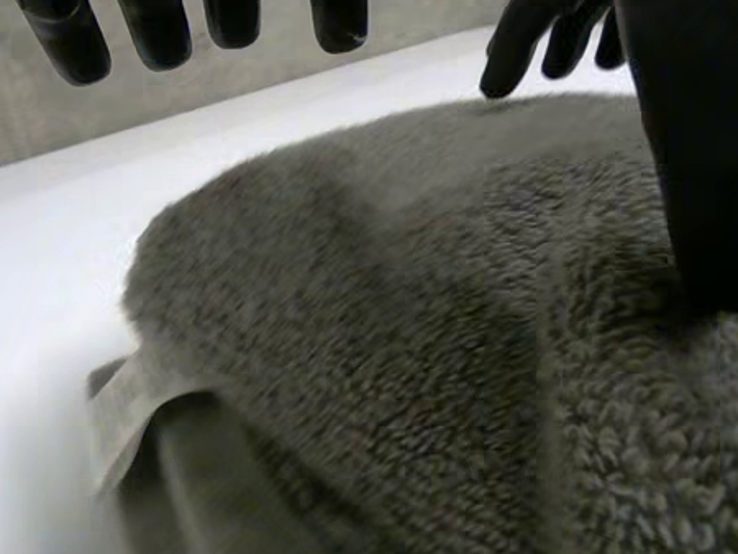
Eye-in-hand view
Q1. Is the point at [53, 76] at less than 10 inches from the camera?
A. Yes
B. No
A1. B

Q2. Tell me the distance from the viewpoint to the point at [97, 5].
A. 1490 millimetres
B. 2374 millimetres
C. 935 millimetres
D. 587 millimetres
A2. D

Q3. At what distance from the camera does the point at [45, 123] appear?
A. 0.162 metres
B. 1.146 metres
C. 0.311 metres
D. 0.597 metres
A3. D

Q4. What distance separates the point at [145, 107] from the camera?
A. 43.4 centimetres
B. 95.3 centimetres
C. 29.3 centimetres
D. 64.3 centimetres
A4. D

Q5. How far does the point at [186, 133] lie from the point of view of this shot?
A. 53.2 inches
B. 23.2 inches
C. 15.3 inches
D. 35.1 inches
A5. B

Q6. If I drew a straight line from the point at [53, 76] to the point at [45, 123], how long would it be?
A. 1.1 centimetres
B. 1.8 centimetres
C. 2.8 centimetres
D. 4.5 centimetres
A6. D

